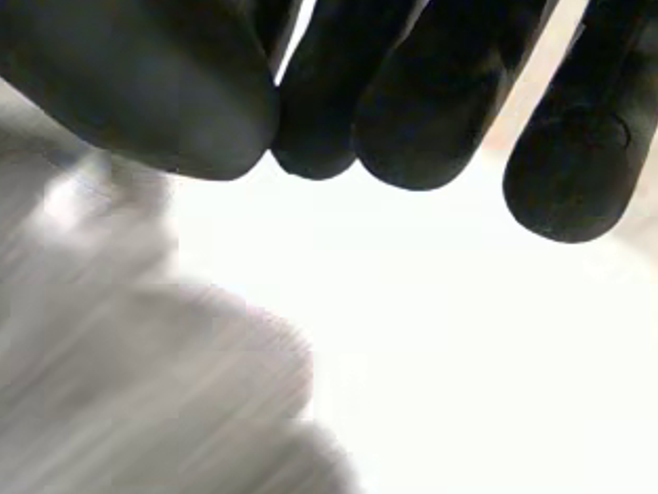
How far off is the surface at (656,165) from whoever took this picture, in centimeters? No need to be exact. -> roughly 63 centimeters
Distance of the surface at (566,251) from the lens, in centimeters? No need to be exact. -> roughly 57 centimeters
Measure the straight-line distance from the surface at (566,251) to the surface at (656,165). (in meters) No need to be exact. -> roughly 0.12 meters
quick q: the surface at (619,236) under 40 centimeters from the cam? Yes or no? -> no
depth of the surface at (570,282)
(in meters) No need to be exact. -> roughly 0.52 meters
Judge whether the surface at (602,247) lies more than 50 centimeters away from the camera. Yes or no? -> yes
